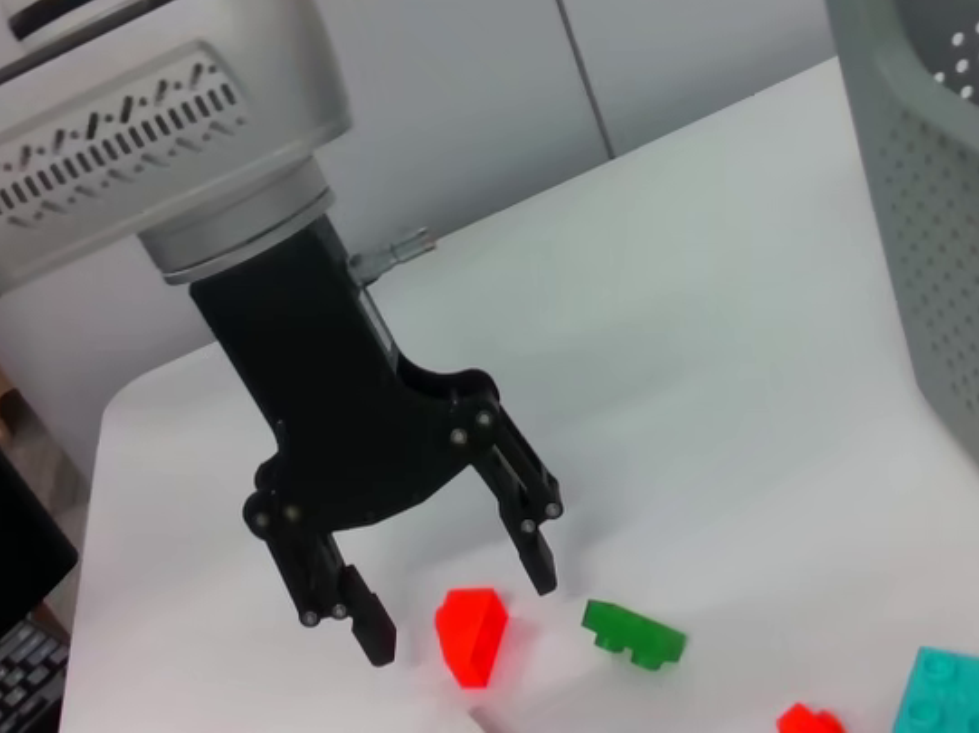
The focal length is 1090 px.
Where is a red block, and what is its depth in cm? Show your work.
Location: (473, 634)
Opposite edges: (472, 589), (472, 688)
Size in pixels = 688 - 589 = 99 px
True size ~ 3.4 cm
Distance from the camera = focal length * true size / size in pixels = 1090 * 3.4 / 99 = 37.4 cm
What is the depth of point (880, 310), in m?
0.470
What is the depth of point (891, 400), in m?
0.425
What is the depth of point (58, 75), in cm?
25.7
